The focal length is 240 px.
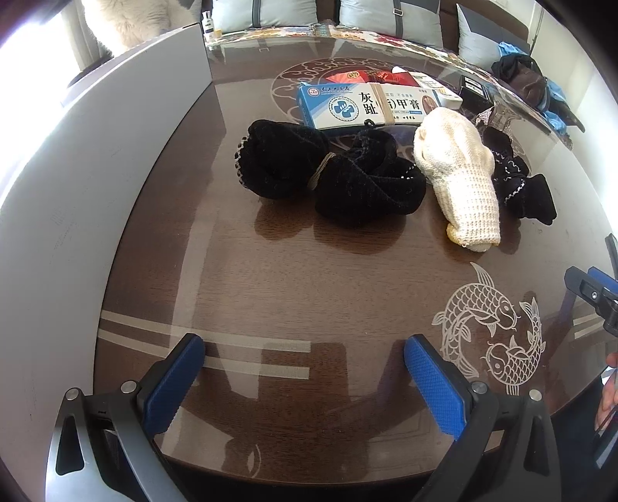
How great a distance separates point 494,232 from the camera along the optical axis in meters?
0.116

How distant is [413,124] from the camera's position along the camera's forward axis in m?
0.162

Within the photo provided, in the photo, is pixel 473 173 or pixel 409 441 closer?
pixel 409 441

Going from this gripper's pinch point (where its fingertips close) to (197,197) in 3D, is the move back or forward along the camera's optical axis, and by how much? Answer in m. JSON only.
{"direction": "forward", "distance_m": 0.021}

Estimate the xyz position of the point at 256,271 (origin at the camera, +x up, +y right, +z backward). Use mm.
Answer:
(-2, -25, -129)

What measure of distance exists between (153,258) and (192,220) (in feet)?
0.122

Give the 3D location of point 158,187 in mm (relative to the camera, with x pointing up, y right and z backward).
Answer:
(64, -115, -158)

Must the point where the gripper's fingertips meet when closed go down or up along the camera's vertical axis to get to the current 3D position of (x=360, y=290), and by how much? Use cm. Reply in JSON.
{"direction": "up", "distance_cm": 2.3}

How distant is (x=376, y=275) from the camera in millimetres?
128

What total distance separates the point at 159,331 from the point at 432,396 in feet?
0.459

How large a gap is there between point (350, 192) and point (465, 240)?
8.0cm

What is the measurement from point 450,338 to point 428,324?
17mm

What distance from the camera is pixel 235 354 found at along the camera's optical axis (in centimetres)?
11.1

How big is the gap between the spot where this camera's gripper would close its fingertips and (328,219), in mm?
67

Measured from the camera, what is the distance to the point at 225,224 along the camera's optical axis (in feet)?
0.464

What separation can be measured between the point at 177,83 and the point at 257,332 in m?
0.254

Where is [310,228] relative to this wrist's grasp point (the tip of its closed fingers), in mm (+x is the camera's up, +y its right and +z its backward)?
(58, 5, -9)

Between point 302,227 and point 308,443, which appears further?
point 302,227

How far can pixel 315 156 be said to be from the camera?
11.9cm

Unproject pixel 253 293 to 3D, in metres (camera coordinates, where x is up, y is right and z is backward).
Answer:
(-0.014, -0.026, -0.124)

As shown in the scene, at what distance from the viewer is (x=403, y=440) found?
9.1cm

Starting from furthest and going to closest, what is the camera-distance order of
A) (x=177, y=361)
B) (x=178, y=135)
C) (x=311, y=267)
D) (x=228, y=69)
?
(x=228, y=69)
(x=178, y=135)
(x=311, y=267)
(x=177, y=361)

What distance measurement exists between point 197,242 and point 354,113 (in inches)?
5.76

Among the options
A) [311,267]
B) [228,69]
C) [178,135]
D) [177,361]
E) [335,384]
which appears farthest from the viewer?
[228,69]

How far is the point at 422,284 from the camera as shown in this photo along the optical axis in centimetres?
12.5

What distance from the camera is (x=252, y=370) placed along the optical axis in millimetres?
108

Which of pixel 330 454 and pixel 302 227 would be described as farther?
pixel 302 227
